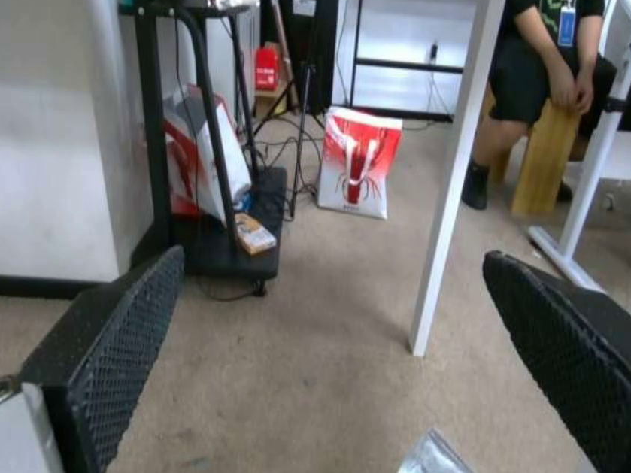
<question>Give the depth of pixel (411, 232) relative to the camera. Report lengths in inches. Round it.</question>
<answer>It's roughly 58 in from the lens.</answer>
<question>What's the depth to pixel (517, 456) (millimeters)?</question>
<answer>Pixel (517, 456) sits about 740 mm away.</answer>
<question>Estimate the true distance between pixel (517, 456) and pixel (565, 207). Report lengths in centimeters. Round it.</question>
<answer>Looks like 146 cm.</answer>
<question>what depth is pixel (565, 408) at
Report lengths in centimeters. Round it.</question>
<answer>It's roughly 9 cm from the lens.</answer>
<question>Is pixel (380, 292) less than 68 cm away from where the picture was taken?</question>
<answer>No</answer>
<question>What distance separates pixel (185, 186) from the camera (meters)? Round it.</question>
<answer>It's roughly 1.16 m from the lens.</answer>
